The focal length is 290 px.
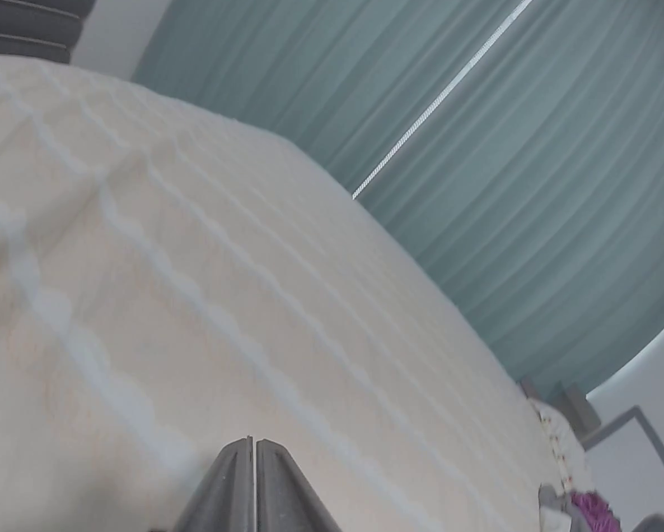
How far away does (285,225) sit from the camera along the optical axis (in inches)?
13.87

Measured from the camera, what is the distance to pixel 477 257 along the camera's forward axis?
1.324m

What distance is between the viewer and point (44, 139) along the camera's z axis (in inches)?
5.60

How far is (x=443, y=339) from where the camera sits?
554 millimetres

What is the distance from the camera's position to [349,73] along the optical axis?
123.6 centimetres

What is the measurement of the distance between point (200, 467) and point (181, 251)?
13.5cm

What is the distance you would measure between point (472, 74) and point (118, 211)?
1474mm

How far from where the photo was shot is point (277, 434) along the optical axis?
0.133m

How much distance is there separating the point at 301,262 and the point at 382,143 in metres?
1.155

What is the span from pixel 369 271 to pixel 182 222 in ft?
1.102

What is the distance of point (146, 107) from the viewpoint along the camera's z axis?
33.8 centimetres

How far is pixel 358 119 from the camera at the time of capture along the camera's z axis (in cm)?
128.5

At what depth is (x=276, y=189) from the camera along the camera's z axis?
445mm

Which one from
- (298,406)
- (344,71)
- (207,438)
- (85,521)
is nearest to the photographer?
(85,521)

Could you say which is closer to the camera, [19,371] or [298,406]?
[19,371]

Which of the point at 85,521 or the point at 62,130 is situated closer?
the point at 85,521

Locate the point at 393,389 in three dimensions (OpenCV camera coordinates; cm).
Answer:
(6.1, 11.3, 26.2)

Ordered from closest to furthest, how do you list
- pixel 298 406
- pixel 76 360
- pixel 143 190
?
pixel 76 360 → pixel 298 406 → pixel 143 190

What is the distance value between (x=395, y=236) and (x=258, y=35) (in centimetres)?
122.1

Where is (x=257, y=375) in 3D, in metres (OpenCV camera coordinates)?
(-0.040, 0.061, 0.152)

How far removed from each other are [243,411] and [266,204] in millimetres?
279

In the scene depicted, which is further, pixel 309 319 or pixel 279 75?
pixel 279 75

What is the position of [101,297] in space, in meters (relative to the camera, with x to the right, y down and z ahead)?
(-0.107, 0.013, 0.108)
